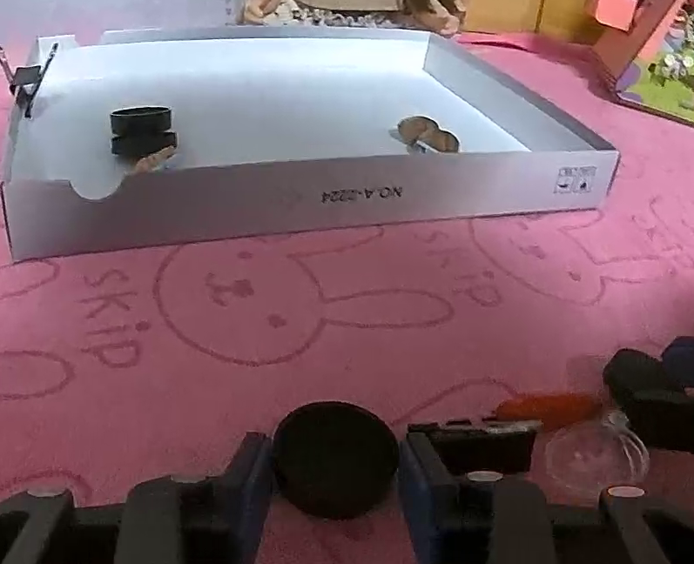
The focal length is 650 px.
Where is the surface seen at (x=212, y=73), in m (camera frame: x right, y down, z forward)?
(-0.092, -0.142, 0.421)

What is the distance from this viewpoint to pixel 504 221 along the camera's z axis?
12.31 inches

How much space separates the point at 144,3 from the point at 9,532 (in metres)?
0.459

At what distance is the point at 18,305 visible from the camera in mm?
213

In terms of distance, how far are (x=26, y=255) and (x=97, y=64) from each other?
0.219 m

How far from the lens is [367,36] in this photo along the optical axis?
464 millimetres

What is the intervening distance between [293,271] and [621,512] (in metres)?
0.181

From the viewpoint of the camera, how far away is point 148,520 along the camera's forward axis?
8.4 cm

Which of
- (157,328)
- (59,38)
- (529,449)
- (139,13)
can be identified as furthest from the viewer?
(139,13)

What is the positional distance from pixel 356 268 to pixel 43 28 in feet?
1.114

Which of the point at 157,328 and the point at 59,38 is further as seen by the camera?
the point at 59,38

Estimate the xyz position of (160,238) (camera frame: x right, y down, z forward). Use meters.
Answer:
(-0.074, -0.017, 0.251)

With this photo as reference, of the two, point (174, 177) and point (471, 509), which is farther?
point (174, 177)

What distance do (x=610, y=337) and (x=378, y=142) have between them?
17.9cm

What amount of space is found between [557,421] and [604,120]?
0.367 m

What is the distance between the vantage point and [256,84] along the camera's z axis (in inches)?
16.16

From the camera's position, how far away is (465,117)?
1.378 feet

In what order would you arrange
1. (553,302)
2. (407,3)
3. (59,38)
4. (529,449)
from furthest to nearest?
1. (407,3)
2. (59,38)
3. (553,302)
4. (529,449)

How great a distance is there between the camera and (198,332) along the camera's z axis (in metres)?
0.217

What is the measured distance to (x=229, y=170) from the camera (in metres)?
0.244

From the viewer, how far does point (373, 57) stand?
1.553ft

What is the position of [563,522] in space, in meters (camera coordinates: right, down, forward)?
(0.034, 0.037, 0.093)
